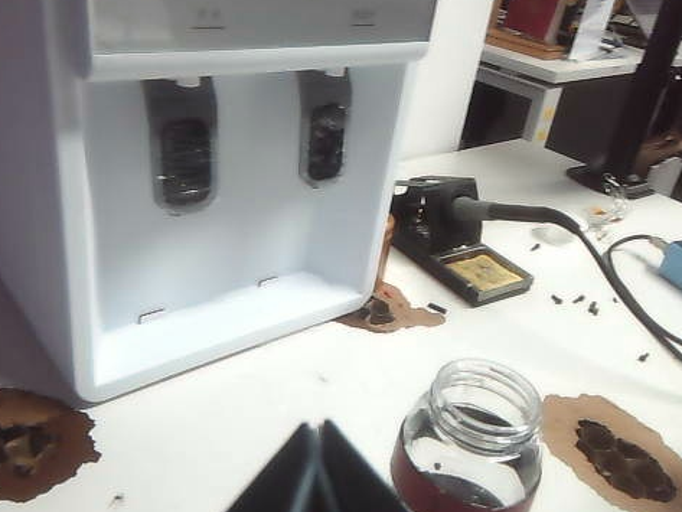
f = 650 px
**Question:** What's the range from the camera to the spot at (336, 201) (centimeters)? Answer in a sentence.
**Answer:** The spot at (336, 201) has a depth from the camera of 50.9 cm.

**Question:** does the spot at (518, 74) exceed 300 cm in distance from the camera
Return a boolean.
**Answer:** false

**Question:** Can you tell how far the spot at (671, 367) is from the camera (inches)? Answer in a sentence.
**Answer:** The camera sees the spot at (671, 367) at a depth of 21.1 in.

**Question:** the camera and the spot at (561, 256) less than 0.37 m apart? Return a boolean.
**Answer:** false

